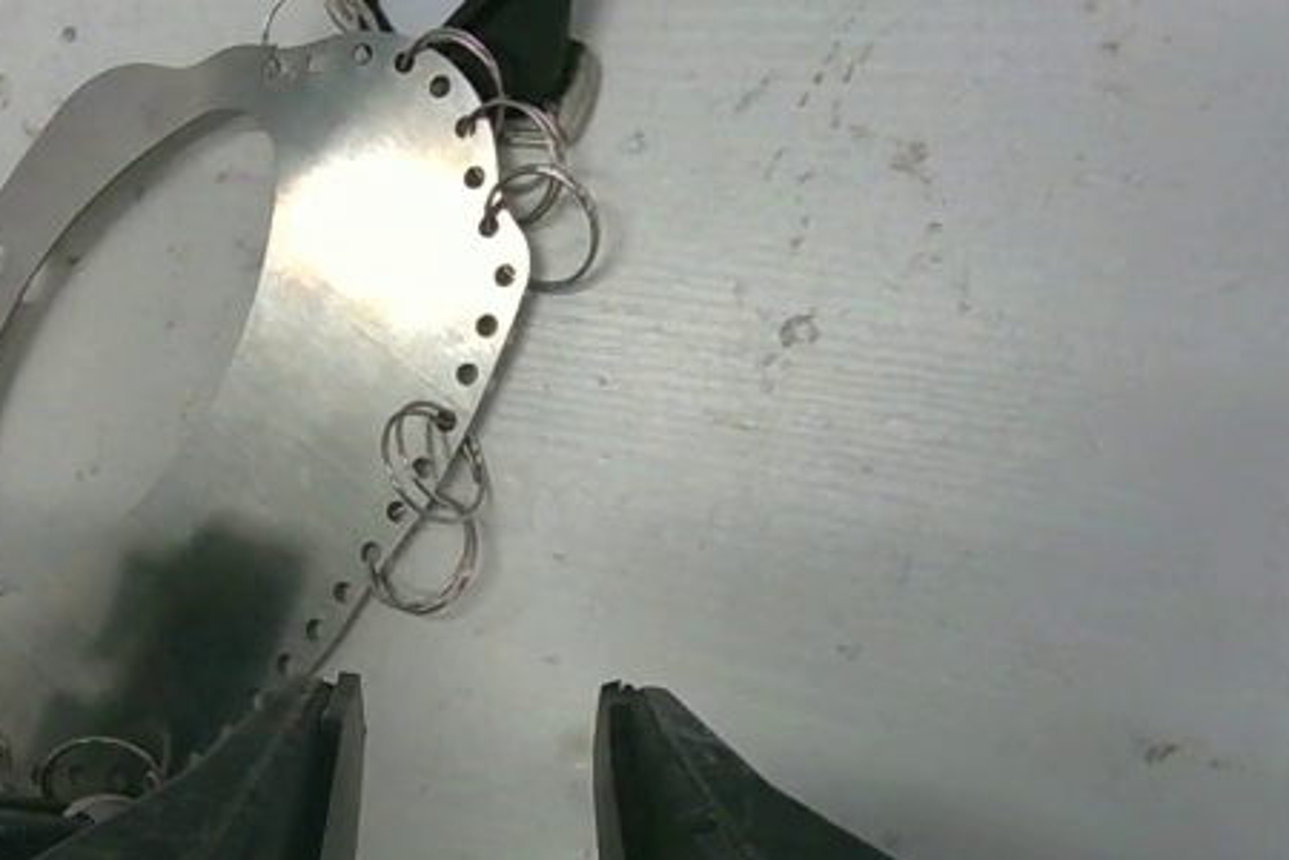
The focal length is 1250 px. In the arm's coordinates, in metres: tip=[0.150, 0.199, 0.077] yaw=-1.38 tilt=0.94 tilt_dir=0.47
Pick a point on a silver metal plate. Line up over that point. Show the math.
Silver metal plate: pixel (190, 609)
Where the gripper would land: (631, 659)
Gap right in the image ~ -0.091 m
Gap up in the image ~ 0.007 m
Image right, in the arm's axes = (cos(yaw), sin(yaw)) = (cos(-1.38), sin(-1.38)) = (0.190, -0.982)
Image up, in the arm's axes = (-sin(yaw), cos(yaw)) = (0.982, 0.190)
Move = gap right * image right + gap up * image up = -0.091 * (0.190, -0.982) + 0.007 * (0.982, 0.190) = (-0.010, 0.091) m
New position = tip + move = (0.150, 0.199) + (-0.010, 0.091) = (0.140, 0.290) m
Length of the move = sqrt((-0.010)**2 + 0.091**2) = 0.092 m
Already lined up (within 0.02 m)? 0.092 >= 0.02, so no
